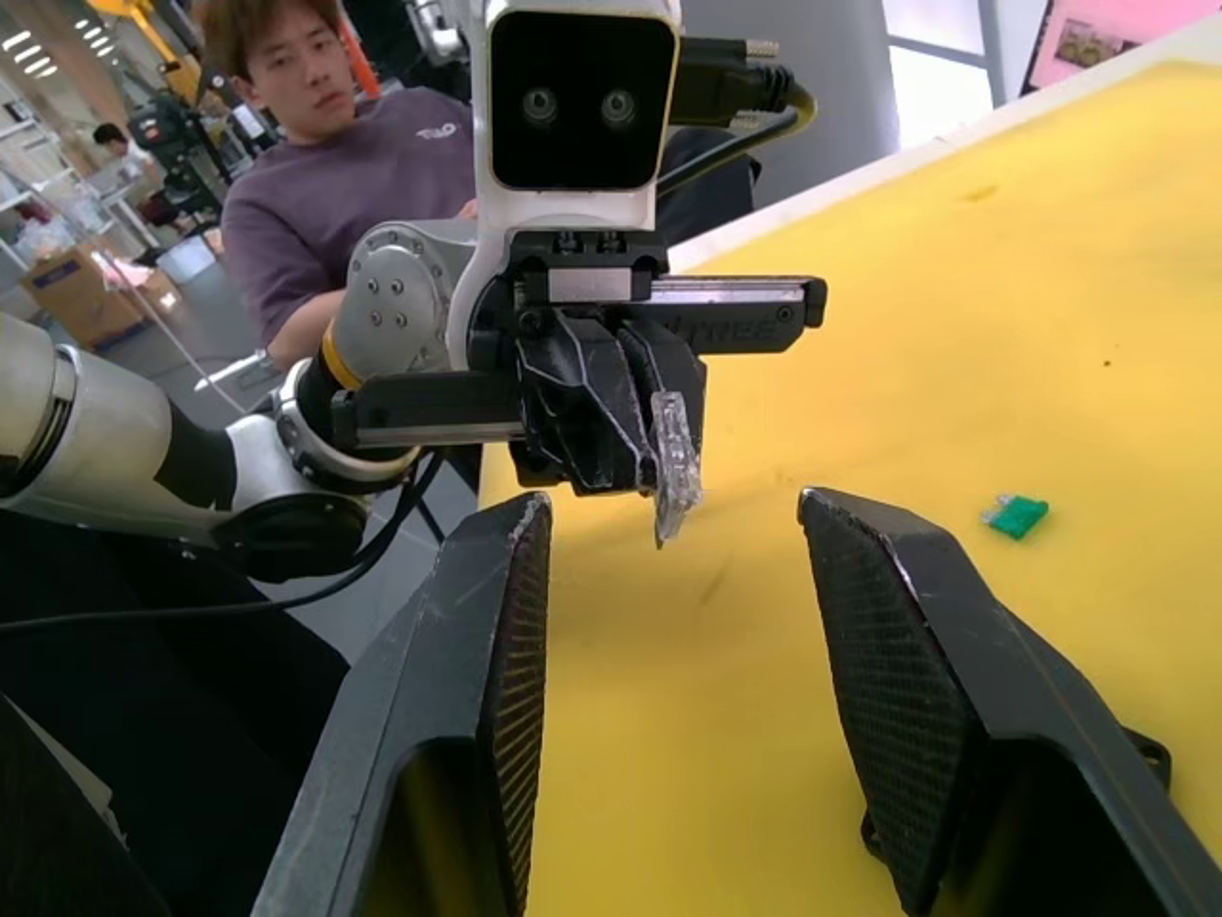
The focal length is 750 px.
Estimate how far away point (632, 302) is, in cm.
17.6
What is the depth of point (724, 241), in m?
0.605
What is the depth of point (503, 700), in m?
0.064
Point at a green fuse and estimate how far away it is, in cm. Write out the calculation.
Pixel: (1016, 512)
Edge pixels: (998, 531), (1032, 497)
Span in the image = √((1032 − 998)² + (531 − 497)²) = 48 px
Real span ≈ 1.9 cm
Distance from the camera = focal length × real span ÷ span in the image = 750 × 1.9 ÷ 48 = 29.7 cm
